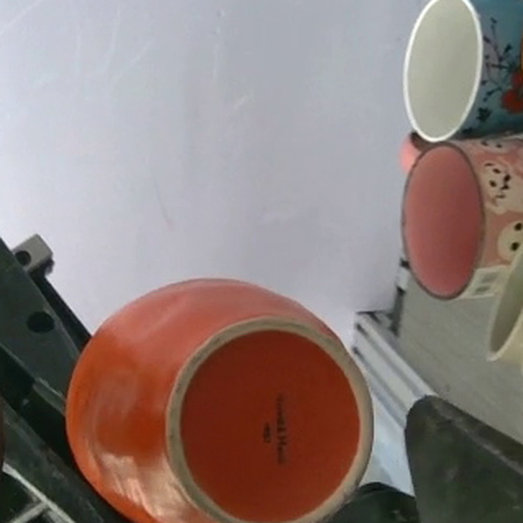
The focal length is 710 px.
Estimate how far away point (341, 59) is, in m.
0.652
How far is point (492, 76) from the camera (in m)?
0.365
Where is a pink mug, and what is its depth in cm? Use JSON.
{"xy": [489, 187], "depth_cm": 34.9}
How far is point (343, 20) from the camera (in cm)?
63.7
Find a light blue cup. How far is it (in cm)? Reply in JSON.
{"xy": [464, 81], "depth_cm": 38.9}
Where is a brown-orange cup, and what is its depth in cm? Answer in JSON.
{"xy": [218, 400], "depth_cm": 12.2}
